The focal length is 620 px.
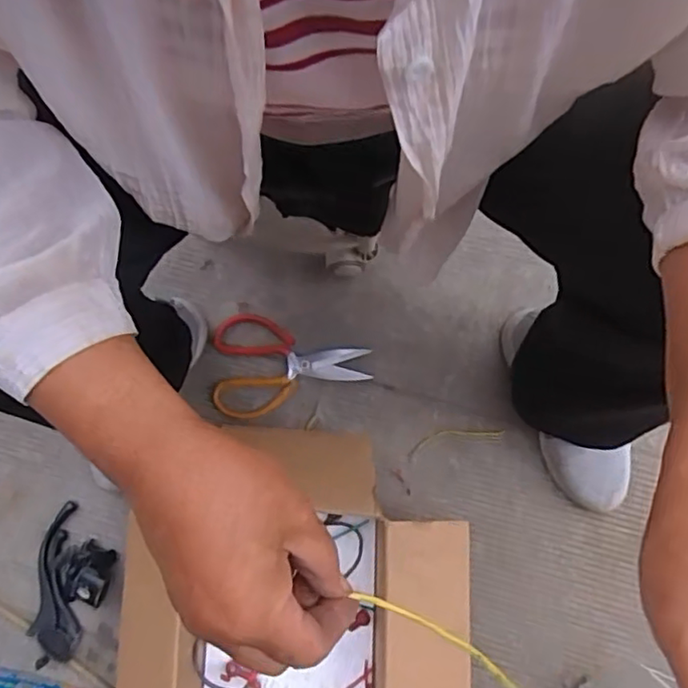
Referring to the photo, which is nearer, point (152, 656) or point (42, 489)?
point (152, 656)

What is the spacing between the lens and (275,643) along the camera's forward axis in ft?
0.835

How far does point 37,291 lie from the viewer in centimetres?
25.7

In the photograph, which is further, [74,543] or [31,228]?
[74,543]

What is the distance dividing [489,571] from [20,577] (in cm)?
57.4

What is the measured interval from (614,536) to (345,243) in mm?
473

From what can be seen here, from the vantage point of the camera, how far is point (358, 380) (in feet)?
2.589

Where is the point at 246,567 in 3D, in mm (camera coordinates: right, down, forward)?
(-41, 92, 247)

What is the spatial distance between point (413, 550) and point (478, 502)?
16.2 cm

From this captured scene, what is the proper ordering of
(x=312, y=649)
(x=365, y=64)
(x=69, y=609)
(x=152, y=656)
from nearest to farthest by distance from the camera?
(x=312, y=649), (x=365, y=64), (x=152, y=656), (x=69, y=609)

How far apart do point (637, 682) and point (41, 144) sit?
78.4 centimetres

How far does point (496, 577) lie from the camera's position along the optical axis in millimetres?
753

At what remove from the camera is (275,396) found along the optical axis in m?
0.776

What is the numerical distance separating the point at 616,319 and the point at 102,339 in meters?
0.570

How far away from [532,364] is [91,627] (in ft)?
2.018

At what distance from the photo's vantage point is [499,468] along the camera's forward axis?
2.558 ft

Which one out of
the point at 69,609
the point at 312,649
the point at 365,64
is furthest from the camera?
the point at 69,609

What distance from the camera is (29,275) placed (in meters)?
0.253

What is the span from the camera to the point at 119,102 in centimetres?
28.5

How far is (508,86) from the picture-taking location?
310 mm

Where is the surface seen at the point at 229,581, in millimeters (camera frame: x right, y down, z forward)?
(-47, 97, 244)

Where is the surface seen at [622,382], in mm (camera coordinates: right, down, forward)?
(288, 42, 674)

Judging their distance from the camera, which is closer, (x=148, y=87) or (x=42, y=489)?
(x=148, y=87)
